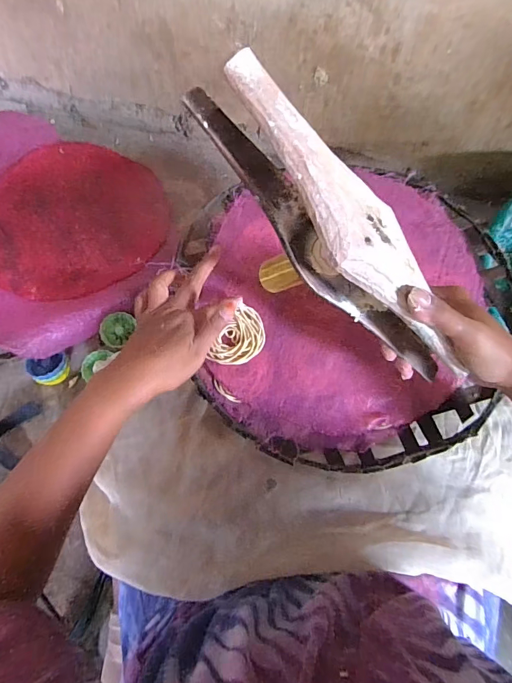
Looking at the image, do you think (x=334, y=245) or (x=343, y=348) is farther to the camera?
(x=343, y=348)

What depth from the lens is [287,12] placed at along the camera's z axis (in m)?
0.64

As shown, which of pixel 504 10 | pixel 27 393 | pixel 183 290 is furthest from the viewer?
pixel 27 393

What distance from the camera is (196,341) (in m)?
0.40

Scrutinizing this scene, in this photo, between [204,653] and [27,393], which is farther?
[27,393]

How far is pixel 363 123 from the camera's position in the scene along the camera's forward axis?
784mm

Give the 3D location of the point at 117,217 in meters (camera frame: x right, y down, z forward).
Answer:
(-0.269, -0.241, 0.812)

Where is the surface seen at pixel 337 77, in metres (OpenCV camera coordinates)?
(0.139, -0.453, 0.714)

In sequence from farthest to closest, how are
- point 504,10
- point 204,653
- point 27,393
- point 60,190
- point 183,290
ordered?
point 60,190 → point 27,393 → point 504,10 → point 183,290 → point 204,653

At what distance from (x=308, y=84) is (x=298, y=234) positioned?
0.54 m

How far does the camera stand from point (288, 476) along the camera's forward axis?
1.637 feet

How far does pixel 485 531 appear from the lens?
0.49 metres

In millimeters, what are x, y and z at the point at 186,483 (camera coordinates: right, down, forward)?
(-80, 162, 476)

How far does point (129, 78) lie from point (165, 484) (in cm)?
76.0

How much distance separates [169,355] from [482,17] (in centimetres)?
65.5

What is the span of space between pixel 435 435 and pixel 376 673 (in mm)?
236

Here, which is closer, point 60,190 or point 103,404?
point 103,404

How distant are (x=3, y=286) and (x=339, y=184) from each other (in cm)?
68.0

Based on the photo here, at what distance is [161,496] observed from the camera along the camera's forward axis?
469mm

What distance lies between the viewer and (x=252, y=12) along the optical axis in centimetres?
65.1

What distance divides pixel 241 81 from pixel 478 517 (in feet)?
1.71

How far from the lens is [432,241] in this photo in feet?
1.73

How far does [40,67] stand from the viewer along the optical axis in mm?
829
